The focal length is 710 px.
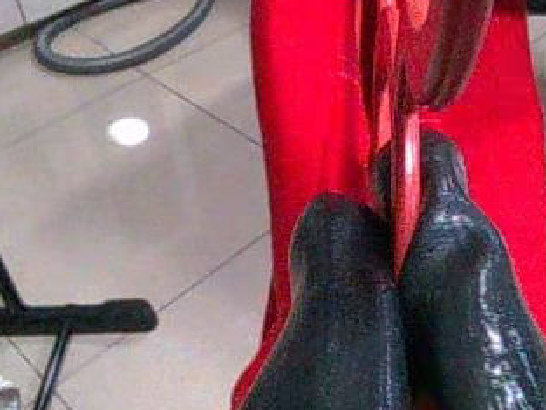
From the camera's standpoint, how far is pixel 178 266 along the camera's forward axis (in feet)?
3.646

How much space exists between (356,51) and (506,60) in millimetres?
39

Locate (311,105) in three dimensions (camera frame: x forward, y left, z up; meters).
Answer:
(0.141, -0.008, 0.020)

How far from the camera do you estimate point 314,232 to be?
0.081 metres

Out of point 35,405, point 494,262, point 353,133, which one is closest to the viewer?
point 494,262

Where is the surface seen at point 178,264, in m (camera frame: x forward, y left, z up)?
(1.114, 0.143, -0.091)

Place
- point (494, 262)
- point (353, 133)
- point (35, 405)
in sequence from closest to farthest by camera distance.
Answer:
point (494, 262)
point (353, 133)
point (35, 405)

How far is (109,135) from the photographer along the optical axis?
4.446 feet

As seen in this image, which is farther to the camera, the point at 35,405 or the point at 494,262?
the point at 35,405

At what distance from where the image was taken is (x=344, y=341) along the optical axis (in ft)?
0.210

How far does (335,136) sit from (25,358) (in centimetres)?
96.5

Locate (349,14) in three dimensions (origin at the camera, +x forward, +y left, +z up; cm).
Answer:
(14.8, -1.6, 4.0)

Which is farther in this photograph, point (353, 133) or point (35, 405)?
point (35, 405)

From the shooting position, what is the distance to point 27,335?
103.7 centimetres

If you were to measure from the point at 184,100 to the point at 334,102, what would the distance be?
4.268 feet

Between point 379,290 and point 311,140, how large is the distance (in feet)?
0.232

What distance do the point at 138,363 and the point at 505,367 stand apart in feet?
3.207

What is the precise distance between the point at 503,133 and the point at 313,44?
0.159ft

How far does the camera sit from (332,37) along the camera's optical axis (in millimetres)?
146

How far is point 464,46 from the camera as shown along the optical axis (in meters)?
0.069

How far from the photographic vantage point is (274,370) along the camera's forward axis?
6.6 centimetres

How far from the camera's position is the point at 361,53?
14.6 centimetres
